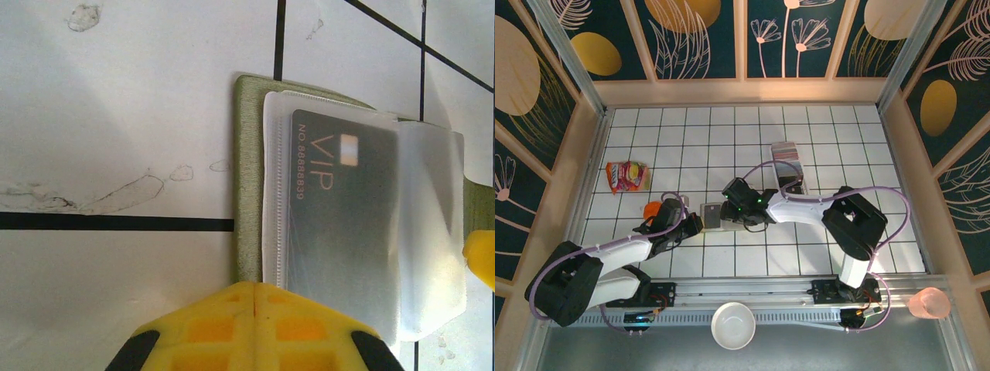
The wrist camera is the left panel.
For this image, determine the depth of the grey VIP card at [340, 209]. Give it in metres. It's about 0.108 metres away.
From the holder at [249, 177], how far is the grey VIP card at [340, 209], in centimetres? I get 3.5 centimetres.
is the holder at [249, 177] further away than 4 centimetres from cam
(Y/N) Y.
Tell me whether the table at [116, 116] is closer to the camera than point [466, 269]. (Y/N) Y.
